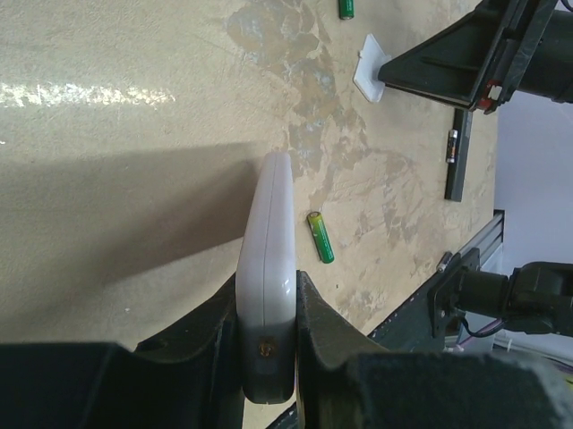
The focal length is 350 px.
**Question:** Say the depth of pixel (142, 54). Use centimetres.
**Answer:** Estimated at 16.0 cm.

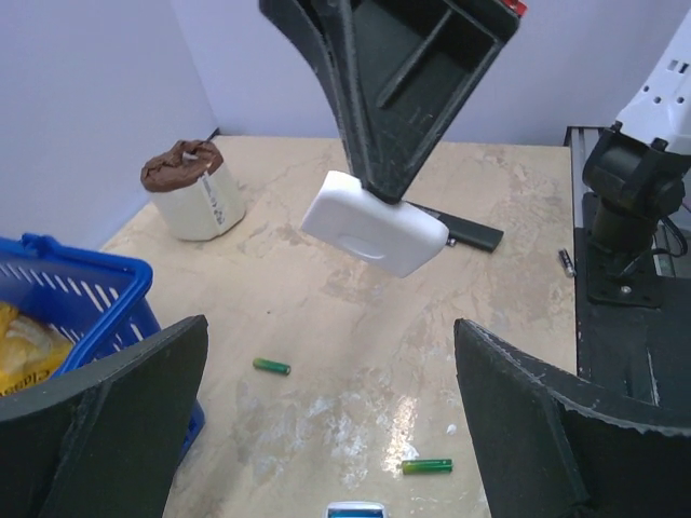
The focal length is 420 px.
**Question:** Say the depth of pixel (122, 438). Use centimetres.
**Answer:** Estimated at 9.3 cm.

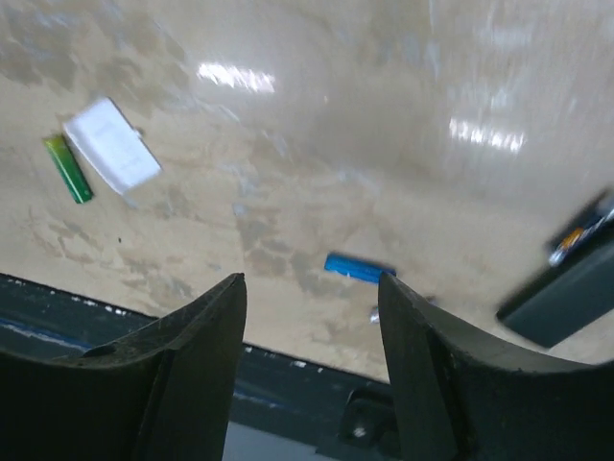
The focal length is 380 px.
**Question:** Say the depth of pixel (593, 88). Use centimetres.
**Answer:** Estimated at 15.5 cm.

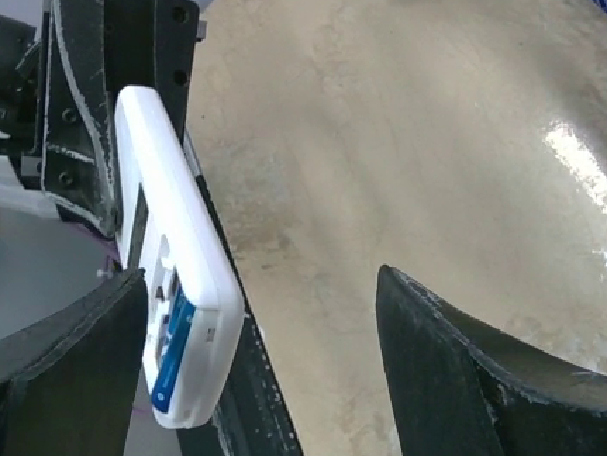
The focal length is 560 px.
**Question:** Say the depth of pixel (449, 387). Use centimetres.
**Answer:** Estimated at 9.2 cm.

